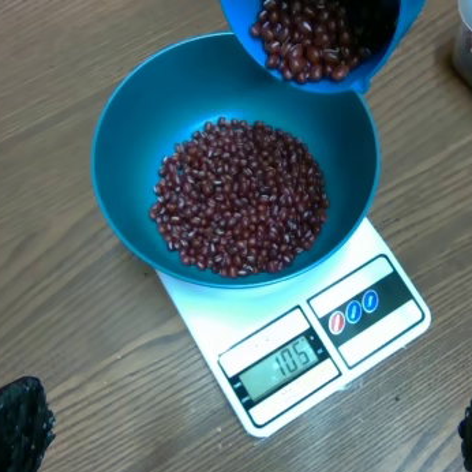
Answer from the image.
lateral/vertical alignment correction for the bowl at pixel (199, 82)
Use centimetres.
4.6 left and 3.9 up
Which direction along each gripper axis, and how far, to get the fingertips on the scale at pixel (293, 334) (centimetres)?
1.9 right, 11.9 down and 18.0 forward
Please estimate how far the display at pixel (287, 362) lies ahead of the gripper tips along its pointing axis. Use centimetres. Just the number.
16.8
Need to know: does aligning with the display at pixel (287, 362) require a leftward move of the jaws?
No
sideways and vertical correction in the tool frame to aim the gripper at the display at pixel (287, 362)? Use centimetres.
1.5 right and 13.3 down
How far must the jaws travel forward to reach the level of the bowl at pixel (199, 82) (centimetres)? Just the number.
25.7
